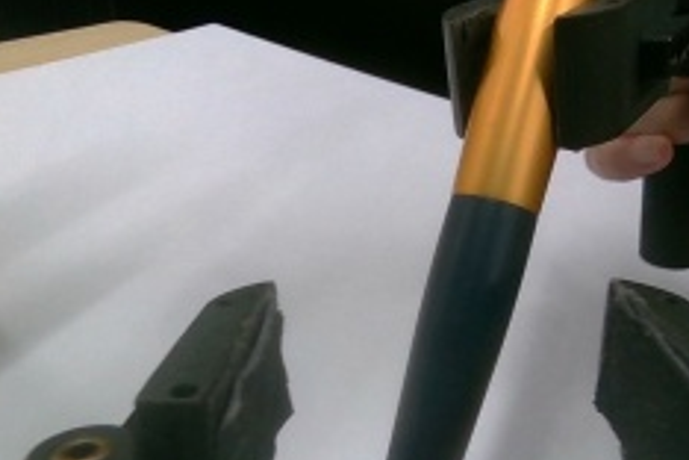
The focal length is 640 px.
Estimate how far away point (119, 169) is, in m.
0.347
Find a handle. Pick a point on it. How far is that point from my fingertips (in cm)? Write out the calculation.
Where the fingertips would meet: at (435, 331), depth ≈ 11.4 cm
Handle: at (449, 364), depth ≈ 11.4 cm
Ahead = object depth − fingertip depth = 11.4 − 11.4 = 0.0 cm
Right of the fingertips ≈ 0.3 cm
Down from the fingertips ≈ 0.6 cm
Total distance = √(ahead² + right² + down²) = √(0.0² + 0.3² + 0.6²) = 0.7 cm
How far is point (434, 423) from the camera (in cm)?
11.6
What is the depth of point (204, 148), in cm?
38.7
